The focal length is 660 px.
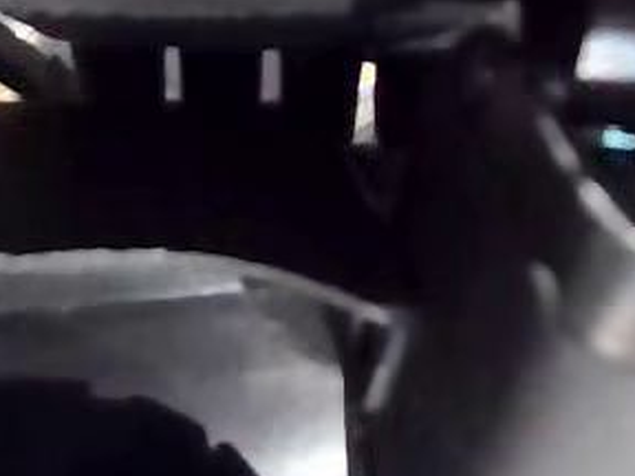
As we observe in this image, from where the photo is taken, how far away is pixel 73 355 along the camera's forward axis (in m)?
0.088

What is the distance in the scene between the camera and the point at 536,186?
4.8 cm

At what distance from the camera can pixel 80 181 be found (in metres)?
0.064

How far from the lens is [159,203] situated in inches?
2.50

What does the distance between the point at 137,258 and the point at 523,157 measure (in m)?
0.035

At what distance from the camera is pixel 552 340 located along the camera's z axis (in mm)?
49

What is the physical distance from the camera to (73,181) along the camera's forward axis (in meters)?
0.064

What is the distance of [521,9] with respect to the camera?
2.13 inches

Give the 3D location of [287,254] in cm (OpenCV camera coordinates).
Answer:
(-0.3, 0.2, 6.2)

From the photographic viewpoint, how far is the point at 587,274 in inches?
1.81

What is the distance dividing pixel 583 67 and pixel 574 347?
0.020 metres

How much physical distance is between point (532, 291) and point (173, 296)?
48mm

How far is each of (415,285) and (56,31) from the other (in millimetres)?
45

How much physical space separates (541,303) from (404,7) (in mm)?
27

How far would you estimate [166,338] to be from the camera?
0.087 metres

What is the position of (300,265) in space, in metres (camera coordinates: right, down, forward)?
(-0.002, 0.002, 0.061)

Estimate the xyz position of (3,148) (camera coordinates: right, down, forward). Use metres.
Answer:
(-0.033, -0.009, 0.065)

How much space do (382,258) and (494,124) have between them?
18 mm
